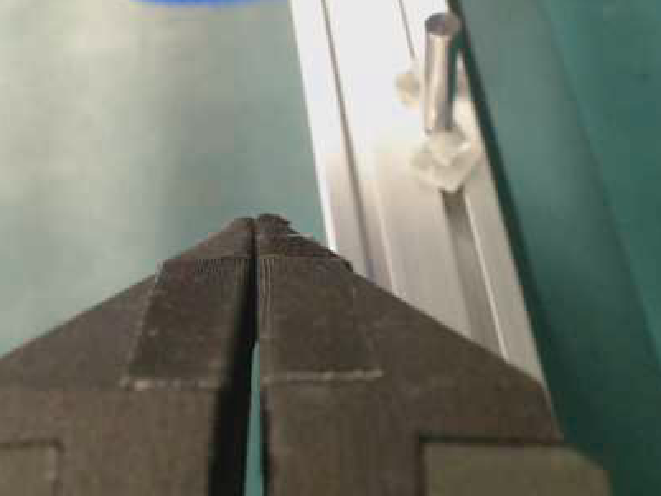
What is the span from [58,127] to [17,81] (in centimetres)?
3.3

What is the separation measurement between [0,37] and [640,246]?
0.28 metres

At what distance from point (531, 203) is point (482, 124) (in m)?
0.04

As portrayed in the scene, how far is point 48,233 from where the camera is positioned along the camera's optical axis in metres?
0.40

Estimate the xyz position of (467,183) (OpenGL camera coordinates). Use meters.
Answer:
(0.047, 0.022, -0.370)

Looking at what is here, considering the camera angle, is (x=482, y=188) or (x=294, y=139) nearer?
(x=482, y=188)

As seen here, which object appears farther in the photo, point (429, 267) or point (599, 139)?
point (599, 139)

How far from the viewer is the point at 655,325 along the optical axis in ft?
1.19

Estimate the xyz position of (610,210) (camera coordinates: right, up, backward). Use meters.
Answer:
(0.100, 0.014, -0.386)

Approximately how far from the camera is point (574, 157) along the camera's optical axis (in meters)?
0.40

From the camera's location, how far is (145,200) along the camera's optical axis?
40.5 cm

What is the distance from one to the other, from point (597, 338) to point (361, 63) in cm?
13.3

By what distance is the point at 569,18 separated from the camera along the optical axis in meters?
0.43

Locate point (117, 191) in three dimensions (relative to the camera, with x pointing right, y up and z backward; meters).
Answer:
(-0.082, 0.021, -0.408)

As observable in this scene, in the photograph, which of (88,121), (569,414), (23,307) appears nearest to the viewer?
(569,414)

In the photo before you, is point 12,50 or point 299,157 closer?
point 299,157

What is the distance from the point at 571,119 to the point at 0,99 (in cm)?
22.9

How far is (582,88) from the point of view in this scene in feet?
1.36

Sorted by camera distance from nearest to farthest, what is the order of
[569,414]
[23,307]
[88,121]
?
[569,414]
[23,307]
[88,121]

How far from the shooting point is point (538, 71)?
419 mm

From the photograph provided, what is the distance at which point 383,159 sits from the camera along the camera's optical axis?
0.38m

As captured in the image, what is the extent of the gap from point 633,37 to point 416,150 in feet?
0.38

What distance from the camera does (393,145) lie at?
1.257ft
